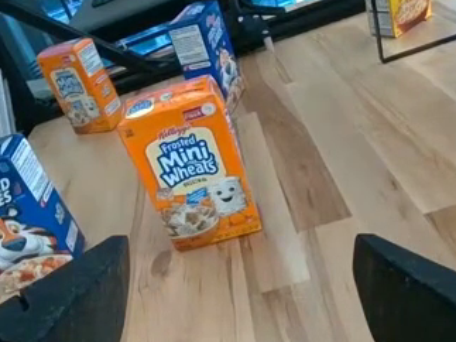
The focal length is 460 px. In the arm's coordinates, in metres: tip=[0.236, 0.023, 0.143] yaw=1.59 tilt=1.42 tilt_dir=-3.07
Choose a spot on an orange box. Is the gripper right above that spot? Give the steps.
Orange box: pixel (181, 143)
Spot straight below the gripper: below the image
Gap right in the image ≈ -0.047 m
Gap up in the image ≈ 0.204 m
Image right, in the arm's axes = (cos(yaw), sin(yaw)) = (cos(1.59), sin(1.59)) = (-0.019, 1.000)
Image up, in the arm's axes = (-sin(yaw), cos(yaw)) = (-1.000, -0.019)
Move = gap right × image right + gap up × image up = -0.047 × (-0.019, 1.000) + 0.204 × (-1.000, -0.019) = (-0.203, -0.051) m
New position = tip + move = (0.236, 0.023) + (-0.203, -0.051) = (0.033, -0.028) m
Distance to move = √((-0.203)² + (-0.051)²) = 0.209 m
Lined up (within 0.02 m)? 0.209 ≥ 0.02, so no
